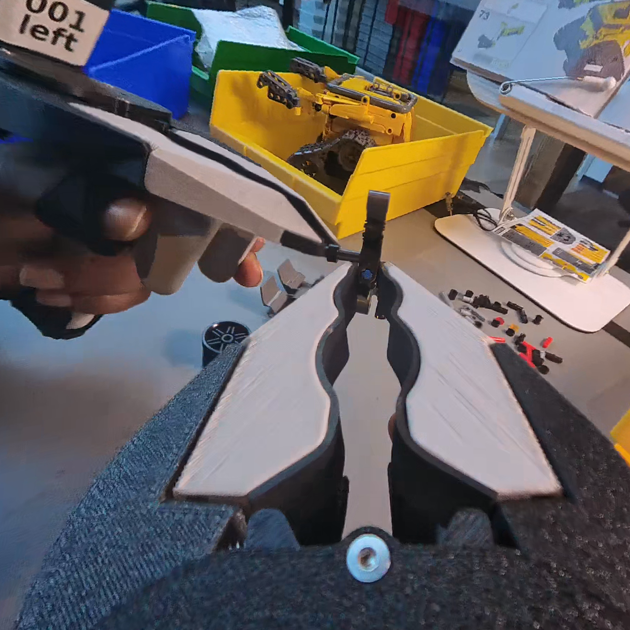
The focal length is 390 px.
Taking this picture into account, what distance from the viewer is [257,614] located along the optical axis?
0.049 meters

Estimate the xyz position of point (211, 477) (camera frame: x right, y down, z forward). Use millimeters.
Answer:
(-16, 27, 70)

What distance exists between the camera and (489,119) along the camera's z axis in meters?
4.058

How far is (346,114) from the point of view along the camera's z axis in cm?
41.1

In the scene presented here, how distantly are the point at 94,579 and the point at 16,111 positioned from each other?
14.9 cm

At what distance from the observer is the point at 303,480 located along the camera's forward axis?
0.069 metres

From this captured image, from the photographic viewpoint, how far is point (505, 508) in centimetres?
5.8

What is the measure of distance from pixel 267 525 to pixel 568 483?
0.049 metres

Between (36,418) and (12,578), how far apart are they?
7.6cm

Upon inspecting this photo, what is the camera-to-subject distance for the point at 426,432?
0.071 m

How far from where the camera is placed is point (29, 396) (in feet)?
0.787

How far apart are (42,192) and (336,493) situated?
18.9 centimetres

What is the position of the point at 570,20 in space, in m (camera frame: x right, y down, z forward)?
(0.241, -0.276, 0.326)

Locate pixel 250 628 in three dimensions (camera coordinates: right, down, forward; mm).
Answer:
(-7, 36, 48)

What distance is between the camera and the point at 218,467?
2.79 inches

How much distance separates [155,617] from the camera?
0.050m
